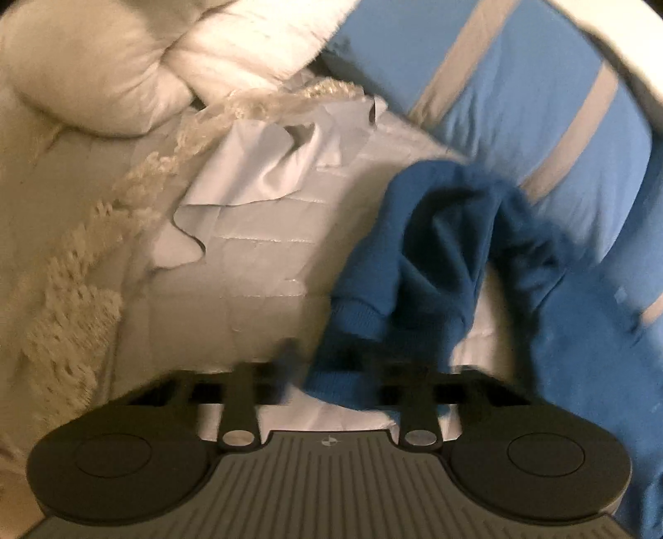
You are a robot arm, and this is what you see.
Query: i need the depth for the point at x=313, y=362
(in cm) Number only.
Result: 14.1
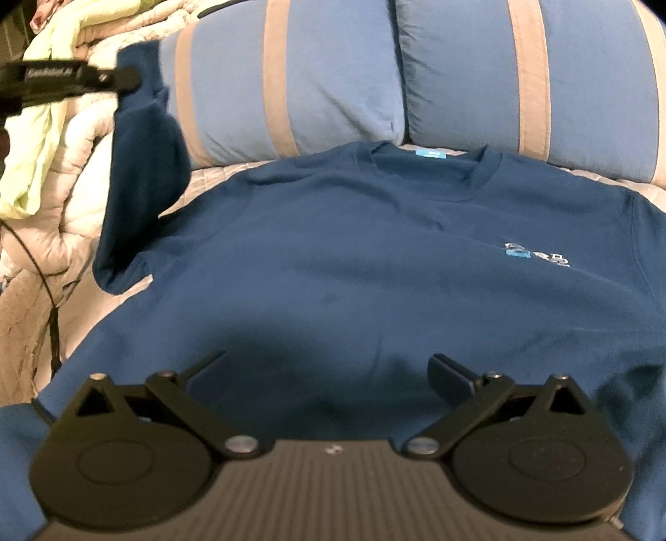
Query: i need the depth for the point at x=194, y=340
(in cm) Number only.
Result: 22.7
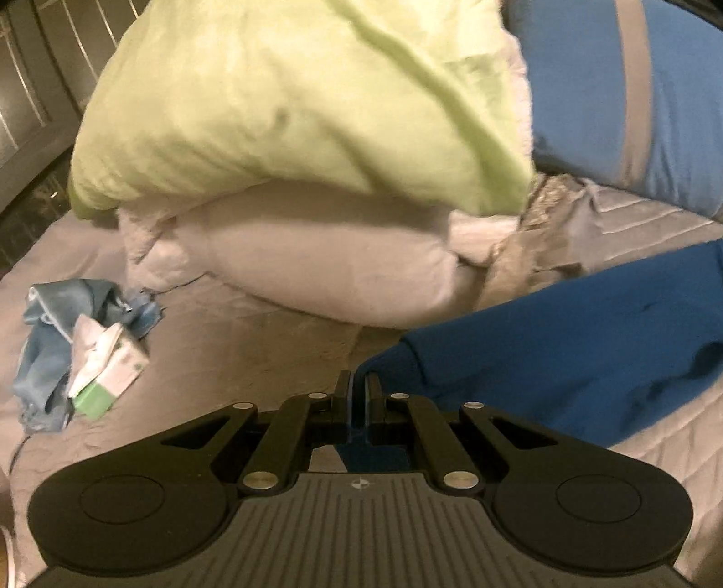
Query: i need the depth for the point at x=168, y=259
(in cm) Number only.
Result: 42.2
